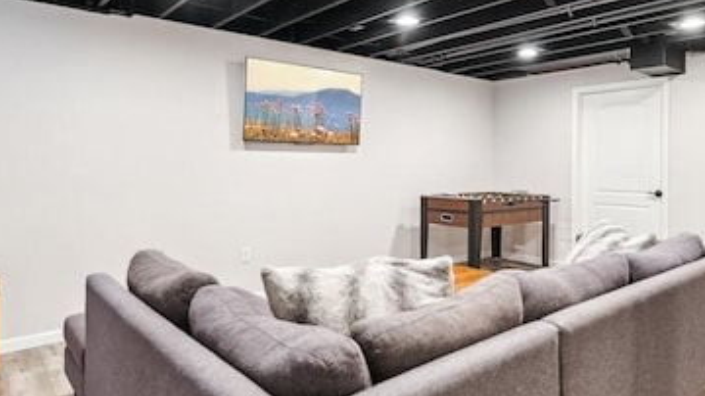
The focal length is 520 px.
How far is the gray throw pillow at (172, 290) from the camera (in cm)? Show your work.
Opposite edges: (138, 251), (188, 332)
Physical size: about 30.7 cm
Apparent size = sqrt((188 - 138)^2 + (332 - 251)^2) = 95 px
Distance from the camera = focal length * physical size / apparent size = 520 * 30.7 / 95 = 168.0 cm
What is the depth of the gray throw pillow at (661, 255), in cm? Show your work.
Opposite edges: (629, 268), (702, 242)
Physical size: about 35.6 cm
Apparent size = sqrt((702 - 629)^2 + (268 - 242)^2) = 77 px
Distance from the camera = focal length * physical size / apparent size = 520 * 35.6 / 77 = 240.4 cm
